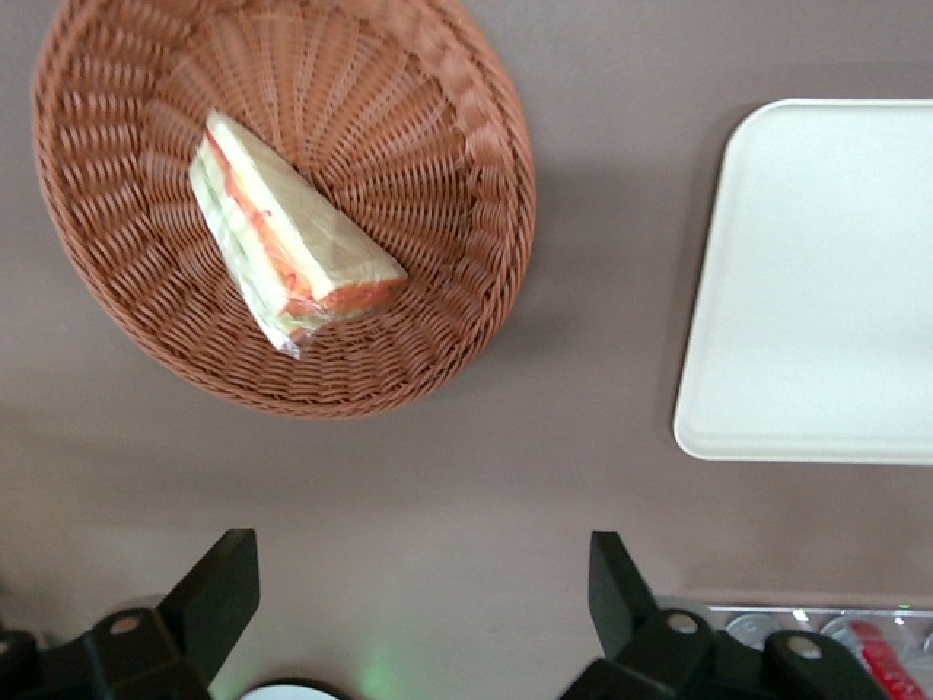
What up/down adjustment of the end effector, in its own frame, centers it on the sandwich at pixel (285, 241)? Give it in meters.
Up by 0.090 meters
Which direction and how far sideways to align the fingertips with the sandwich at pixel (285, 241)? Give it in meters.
Left by 0.084 meters
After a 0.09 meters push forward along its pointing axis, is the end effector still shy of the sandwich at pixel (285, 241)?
Yes
